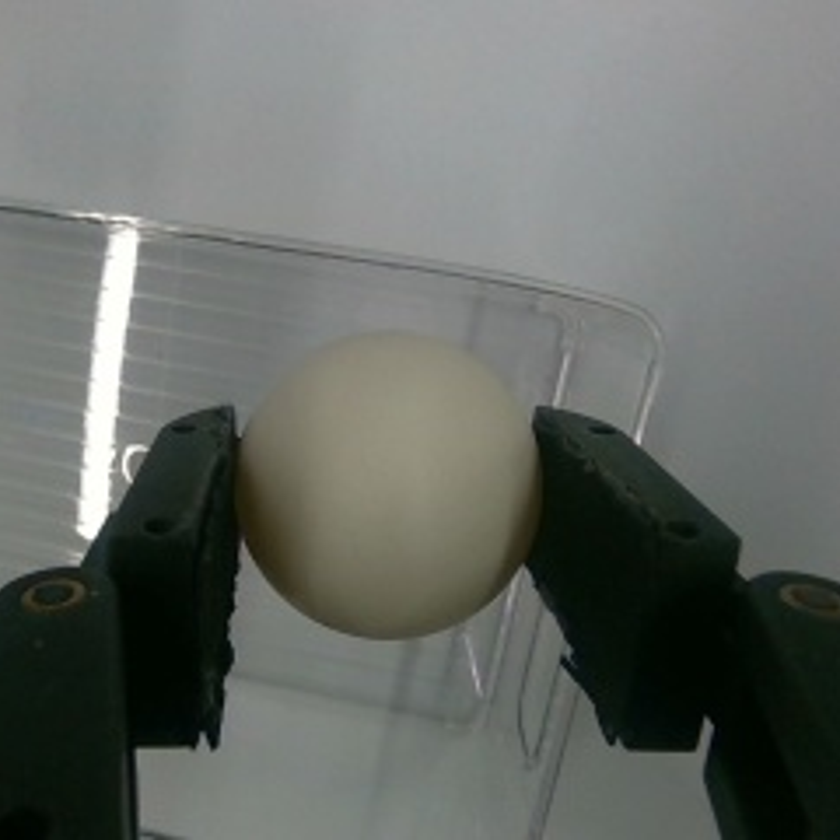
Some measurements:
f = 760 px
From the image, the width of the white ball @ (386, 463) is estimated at 3.4 centimeters.
